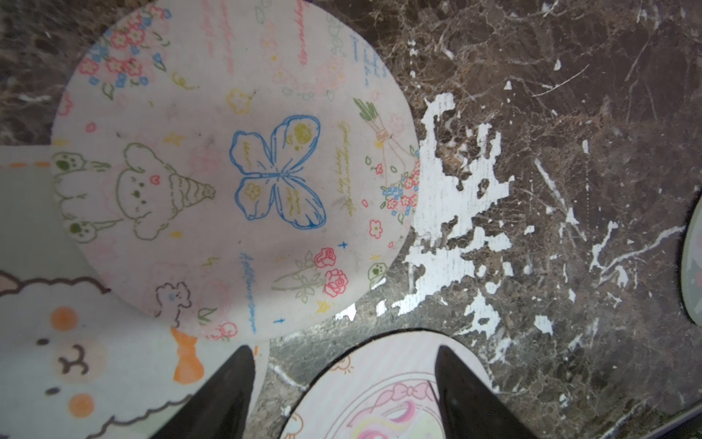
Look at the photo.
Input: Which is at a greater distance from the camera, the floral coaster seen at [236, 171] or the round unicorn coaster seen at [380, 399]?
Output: The round unicorn coaster.
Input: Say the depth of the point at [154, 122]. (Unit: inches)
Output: Around 4.5 in.
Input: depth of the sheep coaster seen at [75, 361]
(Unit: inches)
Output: Around 4.5 in.
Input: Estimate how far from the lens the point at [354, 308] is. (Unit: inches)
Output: Around 6.2 in.
